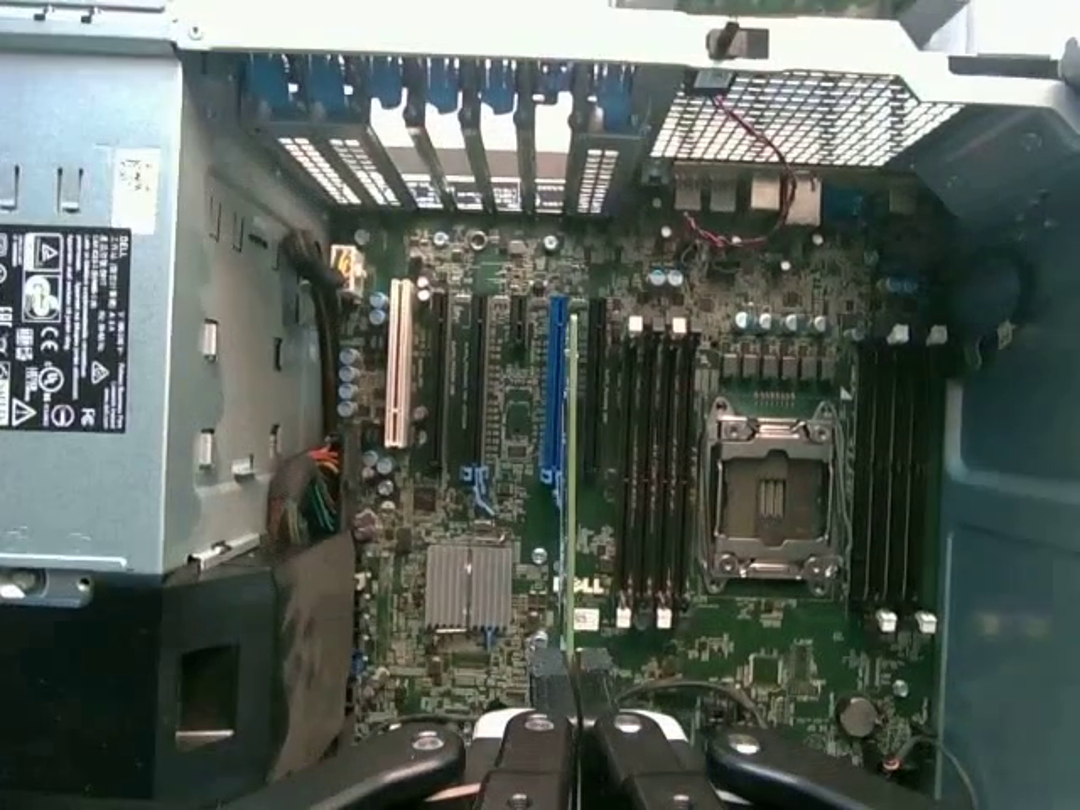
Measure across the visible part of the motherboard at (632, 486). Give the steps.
True span ≈ 30.8 cm
Edge pixels: (343, 490), (932, 482)
Span in pixels = sqrt((932 - 343)^2 + (490 - 482)^2) = 589 px
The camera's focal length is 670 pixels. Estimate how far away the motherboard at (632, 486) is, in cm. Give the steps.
Depth = focal length * true span / span in pixels = 670 * 30.8 / 589 = 35.0 cm
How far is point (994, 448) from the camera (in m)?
0.32
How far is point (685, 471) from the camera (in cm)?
34.9
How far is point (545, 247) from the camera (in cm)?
35.2
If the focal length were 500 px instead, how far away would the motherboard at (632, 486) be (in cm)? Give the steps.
Depth = focal length * true span / span in pixels = 500 * 30.8 / 589 = 26.1 cm
